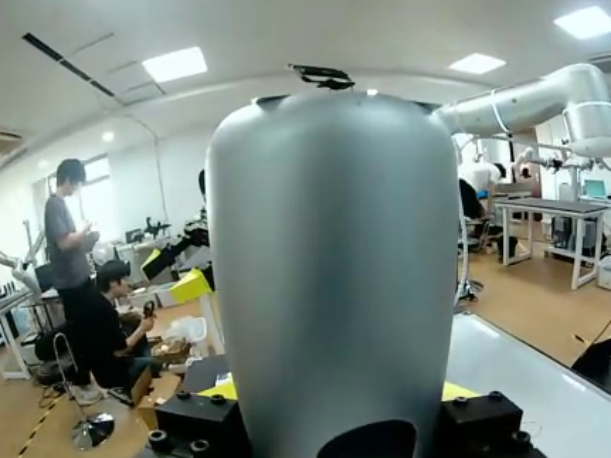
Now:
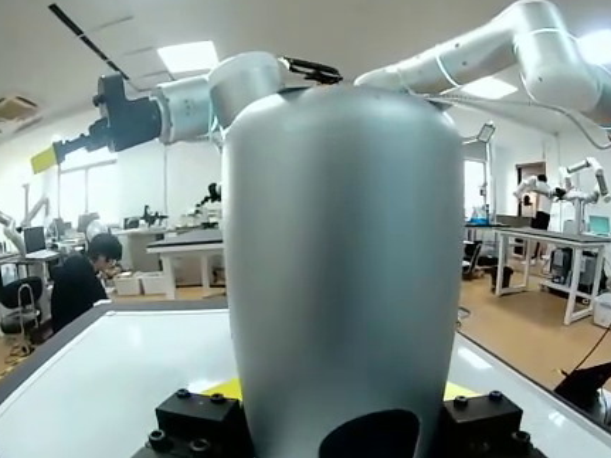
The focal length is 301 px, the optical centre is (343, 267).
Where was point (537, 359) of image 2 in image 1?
[548, 327]
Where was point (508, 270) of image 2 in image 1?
[513, 239]
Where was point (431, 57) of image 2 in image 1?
[488, 105]
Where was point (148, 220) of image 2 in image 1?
[152, 232]
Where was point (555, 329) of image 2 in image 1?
[563, 294]
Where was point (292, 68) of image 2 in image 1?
[305, 78]
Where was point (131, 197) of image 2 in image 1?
[129, 211]
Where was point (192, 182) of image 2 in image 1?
[189, 186]
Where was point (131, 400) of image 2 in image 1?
out of view
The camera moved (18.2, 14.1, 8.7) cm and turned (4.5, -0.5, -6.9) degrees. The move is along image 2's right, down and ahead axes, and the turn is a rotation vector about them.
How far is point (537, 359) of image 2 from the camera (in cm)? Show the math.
In image 1: (548, 327)
Lens distortion: too large to triangulate
Depth ~ 162.5 cm
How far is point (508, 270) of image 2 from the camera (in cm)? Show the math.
In image 1: (513, 239)
Lens distortion: too large to triangulate
Depth ~ 313.6 cm
